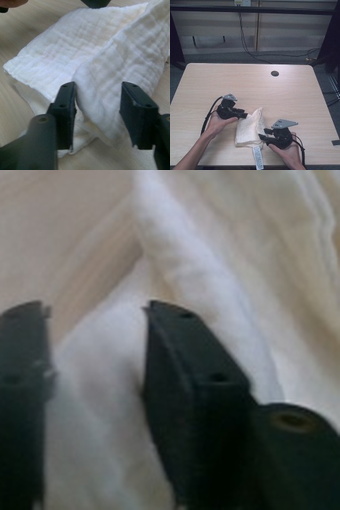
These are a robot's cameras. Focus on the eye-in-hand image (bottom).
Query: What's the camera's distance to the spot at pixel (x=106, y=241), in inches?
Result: Maybe 7.1 inches.
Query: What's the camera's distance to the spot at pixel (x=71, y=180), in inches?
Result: Maybe 7.3 inches.
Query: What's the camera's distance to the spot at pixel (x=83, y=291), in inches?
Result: Maybe 6.5 inches.
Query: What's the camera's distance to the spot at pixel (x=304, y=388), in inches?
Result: Maybe 7.4 inches.
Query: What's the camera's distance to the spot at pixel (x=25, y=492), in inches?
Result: Maybe 2.8 inches.
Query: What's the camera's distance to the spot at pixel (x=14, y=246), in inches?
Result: Maybe 6.3 inches.
